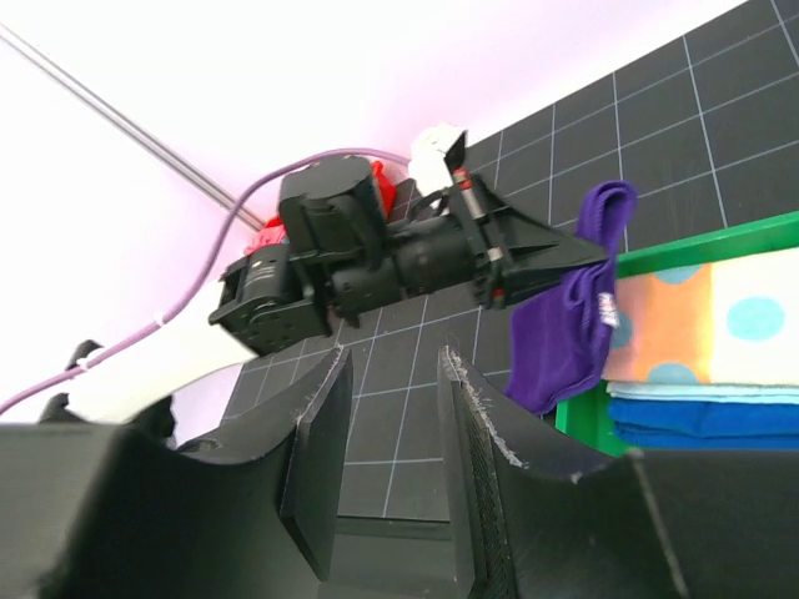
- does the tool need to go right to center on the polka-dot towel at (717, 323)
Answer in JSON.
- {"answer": true}
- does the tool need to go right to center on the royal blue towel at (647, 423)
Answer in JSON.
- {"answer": true}
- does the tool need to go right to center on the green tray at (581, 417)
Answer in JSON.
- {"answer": true}
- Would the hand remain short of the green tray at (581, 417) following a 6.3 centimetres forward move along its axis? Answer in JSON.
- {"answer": true}
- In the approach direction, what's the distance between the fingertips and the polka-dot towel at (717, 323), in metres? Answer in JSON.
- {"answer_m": 0.179}
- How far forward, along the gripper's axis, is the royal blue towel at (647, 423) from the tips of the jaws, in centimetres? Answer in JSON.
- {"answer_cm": 11.3}
